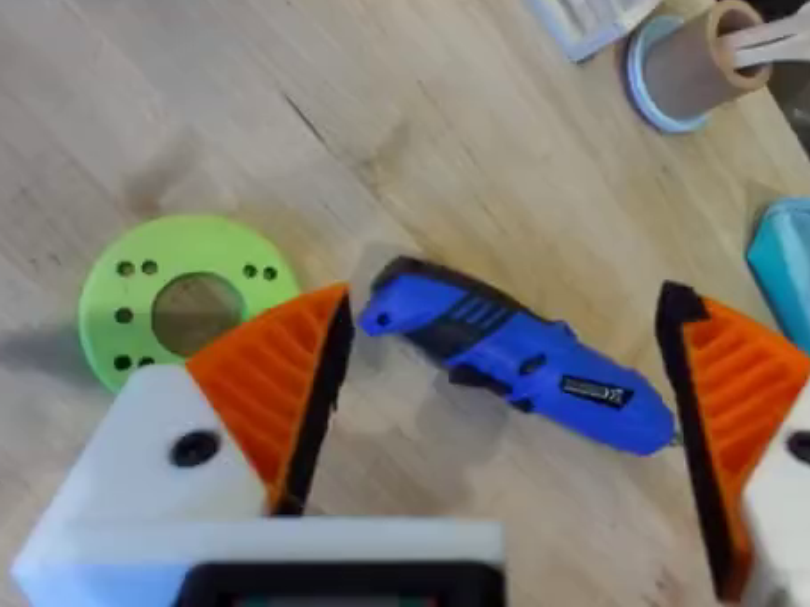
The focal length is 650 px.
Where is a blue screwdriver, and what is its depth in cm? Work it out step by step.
Pixel: (511, 362)
Opposite edges: (504, 399), (543, 318)
Apparent span = √((543 − 504)² + (399 − 318)²) = 90 px
Physical span ≈ 4.8 cm
Distance from the camera = focal length × physical span / apparent span = 650 × 4.8 / 90 = 34.7 cm
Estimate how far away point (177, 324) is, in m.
0.287
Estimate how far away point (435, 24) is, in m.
0.367
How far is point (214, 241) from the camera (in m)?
0.284
